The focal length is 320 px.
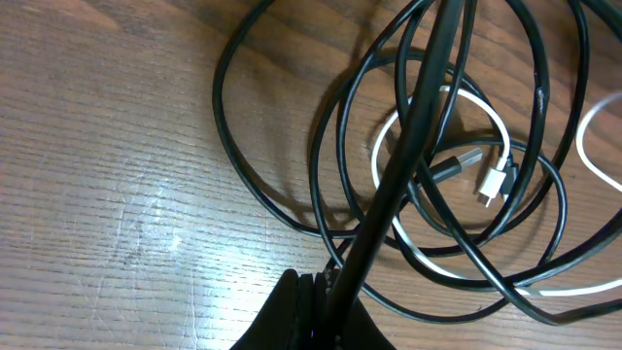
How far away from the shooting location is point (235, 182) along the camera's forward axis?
0.551 feet

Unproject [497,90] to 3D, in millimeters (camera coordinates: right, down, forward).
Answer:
(112, -52, 191)

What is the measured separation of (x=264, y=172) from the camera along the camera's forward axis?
17.0 cm

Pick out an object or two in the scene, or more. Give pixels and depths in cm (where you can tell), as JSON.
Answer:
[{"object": "white cable", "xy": [375, 155]}, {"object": "bench", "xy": [116, 194], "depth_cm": 15.6}, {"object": "taut black cable", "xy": [403, 146]}]

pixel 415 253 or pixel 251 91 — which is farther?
pixel 415 253

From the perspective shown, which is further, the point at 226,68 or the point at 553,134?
the point at 553,134

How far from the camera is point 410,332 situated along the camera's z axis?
226 mm

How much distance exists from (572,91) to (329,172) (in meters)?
0.171

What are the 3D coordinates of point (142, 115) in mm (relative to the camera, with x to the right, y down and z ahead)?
(-81, -29, 149)

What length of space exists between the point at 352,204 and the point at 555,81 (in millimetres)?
154

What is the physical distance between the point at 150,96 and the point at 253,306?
130 mm

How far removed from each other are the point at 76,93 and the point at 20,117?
0.083ft

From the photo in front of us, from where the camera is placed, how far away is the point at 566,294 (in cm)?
25.0

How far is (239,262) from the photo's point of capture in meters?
0.180

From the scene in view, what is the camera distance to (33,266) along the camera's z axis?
0.510 ft

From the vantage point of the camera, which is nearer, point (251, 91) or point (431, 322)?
point (251, 91)

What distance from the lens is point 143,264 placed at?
168mm

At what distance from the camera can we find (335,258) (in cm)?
18.3
